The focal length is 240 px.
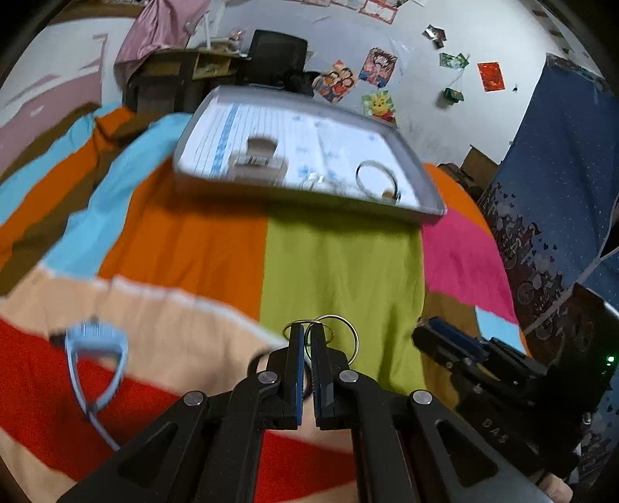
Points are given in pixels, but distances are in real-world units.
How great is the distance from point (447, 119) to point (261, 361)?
8.315 feet

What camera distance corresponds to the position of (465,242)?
350 mm

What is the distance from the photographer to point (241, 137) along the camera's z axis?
0.276 metres

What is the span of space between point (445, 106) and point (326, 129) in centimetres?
218.1

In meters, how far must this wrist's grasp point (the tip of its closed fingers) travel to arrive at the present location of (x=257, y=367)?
0.074

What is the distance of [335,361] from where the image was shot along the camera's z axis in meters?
0.090

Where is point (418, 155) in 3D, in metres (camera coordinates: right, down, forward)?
(1.113, -1.130, 1.978)

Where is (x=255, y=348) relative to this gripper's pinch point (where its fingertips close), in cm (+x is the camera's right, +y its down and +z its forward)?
(-4.1, 2.9, 5.4)

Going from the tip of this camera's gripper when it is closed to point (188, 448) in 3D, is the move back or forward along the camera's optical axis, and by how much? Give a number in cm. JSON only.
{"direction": "back", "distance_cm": 8.9}

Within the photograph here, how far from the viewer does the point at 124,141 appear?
1.382 feet

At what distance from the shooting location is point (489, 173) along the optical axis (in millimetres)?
1072

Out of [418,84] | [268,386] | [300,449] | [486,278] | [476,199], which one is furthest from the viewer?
[418,84]

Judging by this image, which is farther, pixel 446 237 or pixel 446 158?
pixel 446 158

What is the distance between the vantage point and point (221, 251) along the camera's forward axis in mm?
216

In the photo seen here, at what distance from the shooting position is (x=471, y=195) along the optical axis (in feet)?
3.697

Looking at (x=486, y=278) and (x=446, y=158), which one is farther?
(x=446, y=158)

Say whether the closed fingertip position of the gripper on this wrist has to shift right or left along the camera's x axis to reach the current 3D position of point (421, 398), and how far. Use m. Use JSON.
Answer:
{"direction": "right", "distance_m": 0.037}

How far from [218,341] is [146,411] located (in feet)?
0.276

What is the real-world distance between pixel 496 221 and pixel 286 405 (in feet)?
4.252

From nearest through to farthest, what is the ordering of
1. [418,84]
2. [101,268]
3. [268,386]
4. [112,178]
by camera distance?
[268,386] → [101,268] → [112,178] → [418,84]

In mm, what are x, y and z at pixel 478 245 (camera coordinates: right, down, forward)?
(328, -47, 365)

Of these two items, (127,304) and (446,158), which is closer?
(127,304)

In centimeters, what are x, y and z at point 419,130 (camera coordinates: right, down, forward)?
(107.3, -131.6, 178.5)

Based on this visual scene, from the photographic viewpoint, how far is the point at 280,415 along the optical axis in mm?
62

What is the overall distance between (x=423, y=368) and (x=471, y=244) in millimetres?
258

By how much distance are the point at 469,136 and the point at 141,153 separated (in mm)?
2692

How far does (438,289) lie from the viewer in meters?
0.303
